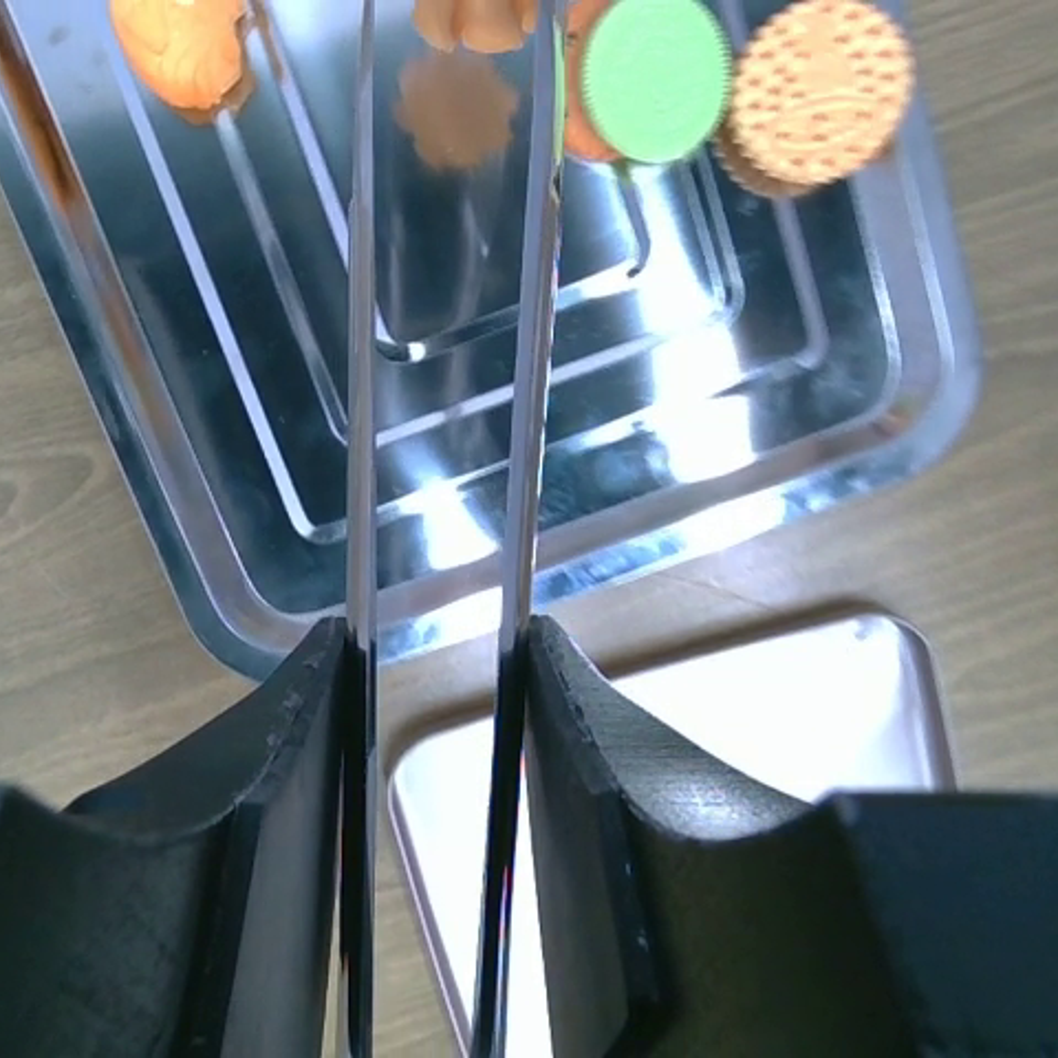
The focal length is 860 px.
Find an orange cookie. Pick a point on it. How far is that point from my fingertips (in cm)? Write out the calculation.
Where the fingertips would meet: at (437, 638), depth ~ 14.9 cm
Orange cookie: at (825, 76), depth ~ 24.0 cm
Forward = object depth - fingertip depth = 24.0 - 14.9 = 9.1 cm
Right of the fingertips ~ 10.8 cm
Down from the fingertips ~ -14.7 cm
Distance = sqrt(forward**2 + right**2 + down**2) = sqrt(9.1**2 + 10.8**2 + (-14.7)**2) = 20.4 cm
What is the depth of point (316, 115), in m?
0.26
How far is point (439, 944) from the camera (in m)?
0.31
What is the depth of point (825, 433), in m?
0.28
